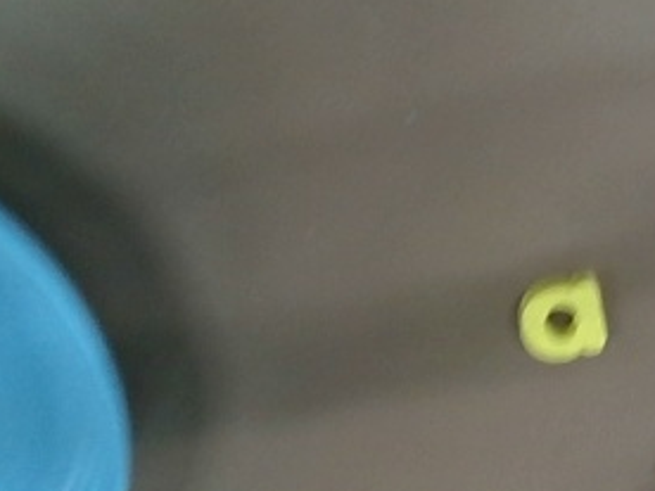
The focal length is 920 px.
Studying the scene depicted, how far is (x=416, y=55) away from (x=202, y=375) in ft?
0.406

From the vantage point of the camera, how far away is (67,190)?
0.284 m

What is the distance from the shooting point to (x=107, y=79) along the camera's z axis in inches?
10.58

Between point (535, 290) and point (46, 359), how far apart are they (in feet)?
0.495

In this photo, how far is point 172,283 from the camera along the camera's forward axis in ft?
0.959

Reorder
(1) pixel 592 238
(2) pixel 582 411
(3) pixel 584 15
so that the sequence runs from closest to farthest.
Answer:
(3) pixel 584 15 < (1) pixel 592 238 < (2) pixel 582 411

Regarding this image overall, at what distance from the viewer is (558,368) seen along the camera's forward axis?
28.9 centimetres

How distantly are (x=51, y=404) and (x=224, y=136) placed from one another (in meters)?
0.104

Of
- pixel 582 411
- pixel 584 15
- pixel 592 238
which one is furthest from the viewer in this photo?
pixel 582 411

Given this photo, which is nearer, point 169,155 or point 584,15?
point 584,15

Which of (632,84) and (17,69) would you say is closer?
(632,84)

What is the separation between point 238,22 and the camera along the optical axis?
0.258m

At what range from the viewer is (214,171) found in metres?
0.276

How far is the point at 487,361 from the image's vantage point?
291mm

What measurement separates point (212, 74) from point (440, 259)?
8.4cm

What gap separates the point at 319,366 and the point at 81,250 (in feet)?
0.260

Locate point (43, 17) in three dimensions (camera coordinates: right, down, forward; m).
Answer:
(-0.074, -0.061, 0.264)

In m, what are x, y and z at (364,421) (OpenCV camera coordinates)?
(0.013, 0.058, 0.305)

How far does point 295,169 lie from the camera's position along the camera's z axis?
0.273 meters

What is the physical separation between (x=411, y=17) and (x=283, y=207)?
67mm

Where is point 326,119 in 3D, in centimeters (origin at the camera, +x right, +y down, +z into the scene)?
(0.1, -3.5, 26.6)

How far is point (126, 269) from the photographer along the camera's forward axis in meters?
0.292
